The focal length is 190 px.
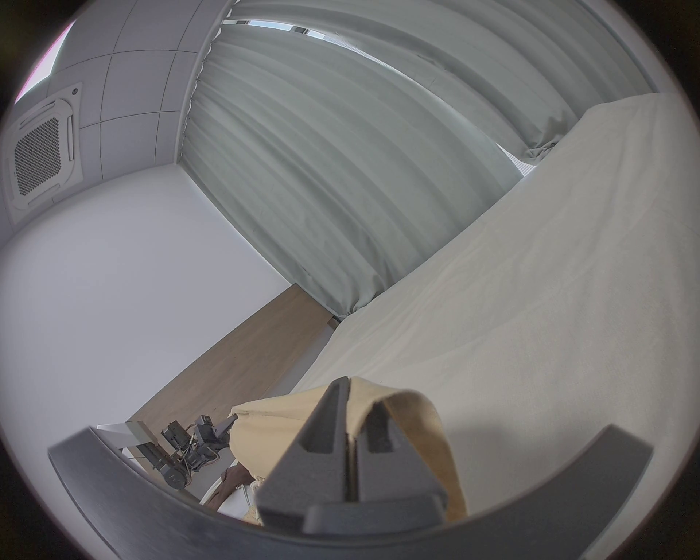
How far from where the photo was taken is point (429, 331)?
1.344ft

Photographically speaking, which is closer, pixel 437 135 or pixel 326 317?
pixel 437 135

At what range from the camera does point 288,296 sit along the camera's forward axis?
1339 millimetres

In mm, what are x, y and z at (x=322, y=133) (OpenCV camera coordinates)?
(-142, -776, 845)

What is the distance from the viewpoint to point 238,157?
1.131m

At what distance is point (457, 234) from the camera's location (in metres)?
0.837

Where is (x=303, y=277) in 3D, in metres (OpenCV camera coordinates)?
(-0.355, -0.022, 1.422)

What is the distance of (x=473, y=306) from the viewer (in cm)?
34.3

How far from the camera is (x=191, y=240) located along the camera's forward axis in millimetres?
1197

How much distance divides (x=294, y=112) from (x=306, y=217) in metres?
0.641

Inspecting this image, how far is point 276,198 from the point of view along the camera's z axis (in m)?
1.181

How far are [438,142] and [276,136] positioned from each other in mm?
920

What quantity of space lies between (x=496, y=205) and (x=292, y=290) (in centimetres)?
134.1

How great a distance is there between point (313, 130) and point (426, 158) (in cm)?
61.8

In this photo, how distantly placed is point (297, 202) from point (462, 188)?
942 millimetres

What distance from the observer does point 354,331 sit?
94.3cm

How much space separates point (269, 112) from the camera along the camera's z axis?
88.3cm

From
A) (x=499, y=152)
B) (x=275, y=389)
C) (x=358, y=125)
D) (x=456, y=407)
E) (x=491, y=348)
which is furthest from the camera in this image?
(x=275, y=389)

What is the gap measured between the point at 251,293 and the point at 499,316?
139.0 cm

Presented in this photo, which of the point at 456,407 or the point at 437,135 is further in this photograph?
the point at 437,135

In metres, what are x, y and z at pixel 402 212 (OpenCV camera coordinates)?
(0.267, -0.342, 0.901)

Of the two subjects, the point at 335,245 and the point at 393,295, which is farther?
the point at 335,245

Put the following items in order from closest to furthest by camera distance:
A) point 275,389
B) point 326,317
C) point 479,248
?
point 479,248
point 275,389
point 326,317
